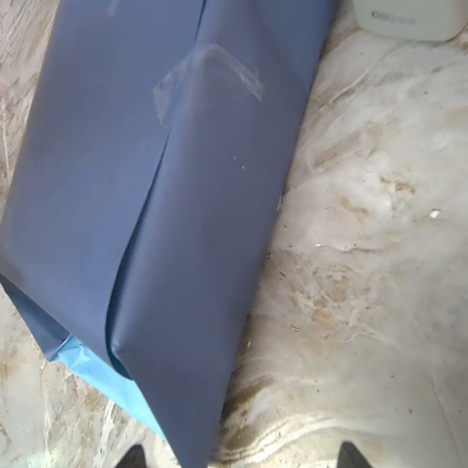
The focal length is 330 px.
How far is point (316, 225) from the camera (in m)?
0.16
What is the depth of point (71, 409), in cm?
25.3
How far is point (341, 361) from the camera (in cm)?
14.7
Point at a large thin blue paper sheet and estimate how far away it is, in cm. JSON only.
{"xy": [178, 75], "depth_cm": 12.0}
